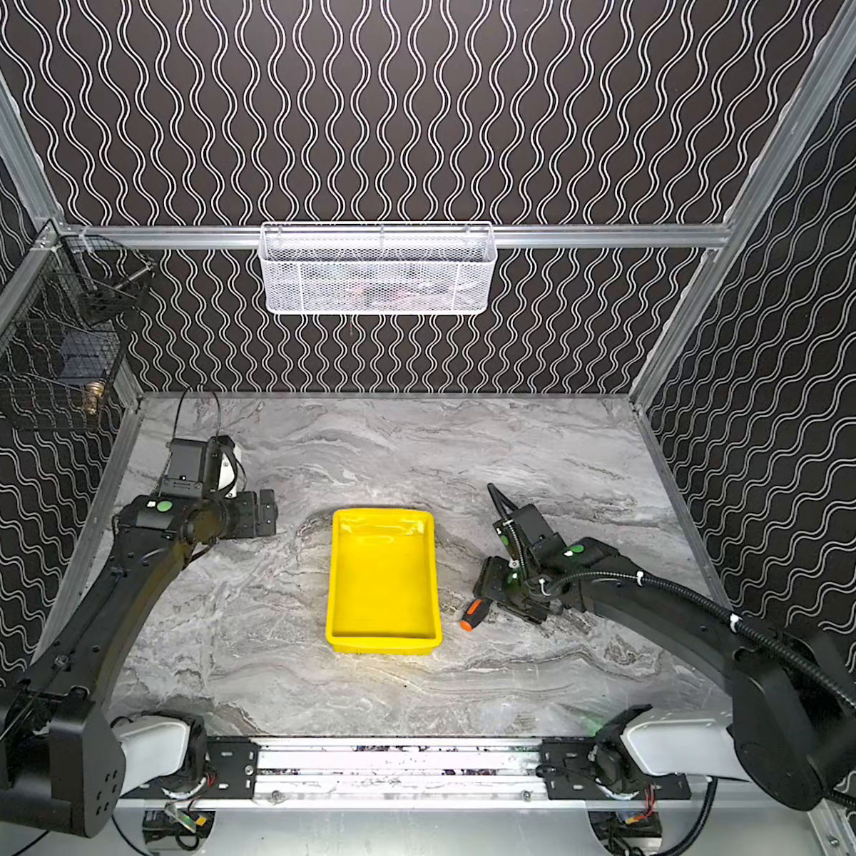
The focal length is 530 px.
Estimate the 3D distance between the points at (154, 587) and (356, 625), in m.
0.45
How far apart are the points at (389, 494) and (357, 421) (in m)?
0.20
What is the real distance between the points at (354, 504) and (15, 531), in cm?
57.6
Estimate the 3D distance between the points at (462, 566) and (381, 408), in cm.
41.5
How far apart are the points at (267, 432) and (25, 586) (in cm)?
52.3
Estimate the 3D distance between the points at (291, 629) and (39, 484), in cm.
50.0
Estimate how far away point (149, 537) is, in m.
0.54
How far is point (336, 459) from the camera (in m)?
1.12
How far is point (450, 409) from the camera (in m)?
1.21
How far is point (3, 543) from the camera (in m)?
0.81
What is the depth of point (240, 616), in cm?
90.3
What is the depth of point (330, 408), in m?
1.21
